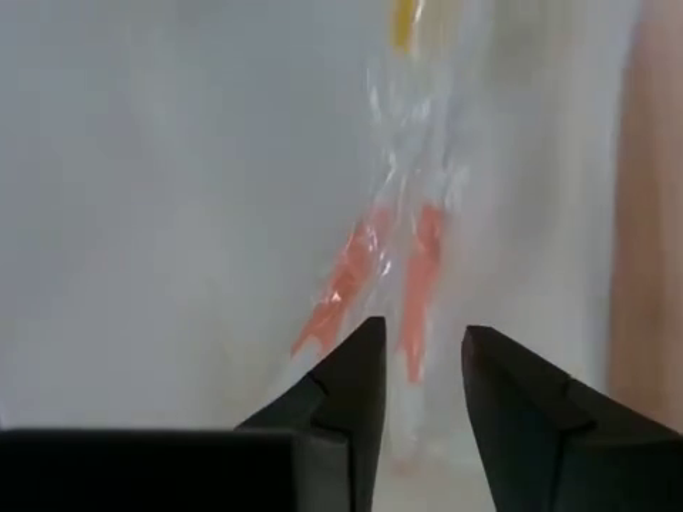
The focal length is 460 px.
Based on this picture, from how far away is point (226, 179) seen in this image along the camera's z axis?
6.54 inches

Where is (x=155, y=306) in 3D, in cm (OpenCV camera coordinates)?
(-7.6, 2.1, 19.9)

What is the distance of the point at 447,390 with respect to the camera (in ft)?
0.560

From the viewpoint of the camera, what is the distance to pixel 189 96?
15.8 centimetres

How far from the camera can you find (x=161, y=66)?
0.517 ft

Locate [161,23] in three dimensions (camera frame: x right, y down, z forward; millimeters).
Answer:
(-57, -74, 152)

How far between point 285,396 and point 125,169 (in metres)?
0.141

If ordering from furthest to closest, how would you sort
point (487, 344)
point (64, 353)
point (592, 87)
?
point (64, 353) → point (592, 87) → point (487, 344)

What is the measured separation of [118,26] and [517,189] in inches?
5.47

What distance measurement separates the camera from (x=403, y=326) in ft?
0.544

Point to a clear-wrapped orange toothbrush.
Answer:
(409, 290)

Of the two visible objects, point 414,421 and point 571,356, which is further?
point 414,421

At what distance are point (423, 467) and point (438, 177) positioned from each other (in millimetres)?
122

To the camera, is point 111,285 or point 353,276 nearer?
point 353,276

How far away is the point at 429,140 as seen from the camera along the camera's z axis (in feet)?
0.456

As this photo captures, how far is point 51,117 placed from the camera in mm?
179

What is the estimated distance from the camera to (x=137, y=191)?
0.180 m

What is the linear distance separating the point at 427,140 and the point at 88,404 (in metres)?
0.210
